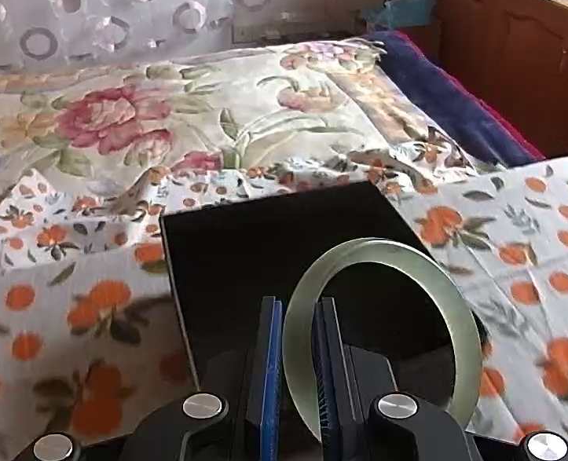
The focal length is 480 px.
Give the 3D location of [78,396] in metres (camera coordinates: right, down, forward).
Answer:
(-0.109, 0.090, 0.232)

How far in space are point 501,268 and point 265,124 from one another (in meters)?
0.761

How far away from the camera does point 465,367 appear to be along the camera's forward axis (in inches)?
5.78

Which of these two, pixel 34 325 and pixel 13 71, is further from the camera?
pixel 13 71

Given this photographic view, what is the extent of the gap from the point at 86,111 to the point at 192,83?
273 mm

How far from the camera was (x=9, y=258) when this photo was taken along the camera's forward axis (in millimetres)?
611

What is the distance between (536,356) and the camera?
9.94 inches

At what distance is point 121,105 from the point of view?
1.066 meters

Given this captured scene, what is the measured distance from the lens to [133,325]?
27.2 centimetres

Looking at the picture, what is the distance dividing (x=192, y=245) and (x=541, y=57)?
154.6cm

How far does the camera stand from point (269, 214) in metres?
0.275

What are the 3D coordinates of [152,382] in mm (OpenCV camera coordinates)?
(-70, 82, 243)

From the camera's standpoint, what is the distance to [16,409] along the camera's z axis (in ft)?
0.725

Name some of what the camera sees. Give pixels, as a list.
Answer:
- pale green bangle (382, 334)

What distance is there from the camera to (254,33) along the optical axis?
2035 millimetres

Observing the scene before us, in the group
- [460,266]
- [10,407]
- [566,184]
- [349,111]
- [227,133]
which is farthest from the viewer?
[349,111]

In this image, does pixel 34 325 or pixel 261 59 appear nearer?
pixel 34 325

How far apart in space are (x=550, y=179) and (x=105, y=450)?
428 millimetres
